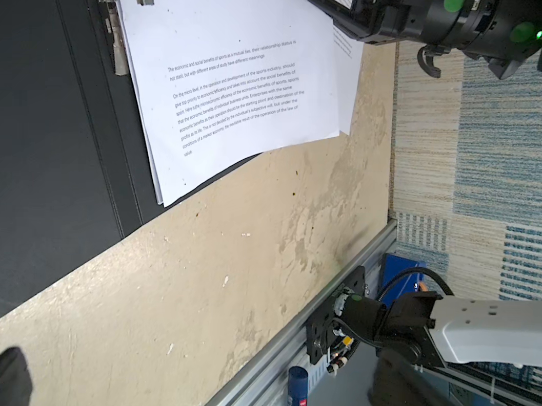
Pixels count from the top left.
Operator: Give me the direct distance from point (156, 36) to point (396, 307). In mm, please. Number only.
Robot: 463
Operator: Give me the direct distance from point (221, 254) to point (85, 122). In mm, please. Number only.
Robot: 181
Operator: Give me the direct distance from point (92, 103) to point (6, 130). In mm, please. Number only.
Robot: 53
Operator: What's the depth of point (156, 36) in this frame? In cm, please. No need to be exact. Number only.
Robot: 23
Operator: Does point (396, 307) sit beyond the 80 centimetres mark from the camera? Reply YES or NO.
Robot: NO
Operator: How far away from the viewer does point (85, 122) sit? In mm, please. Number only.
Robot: 195
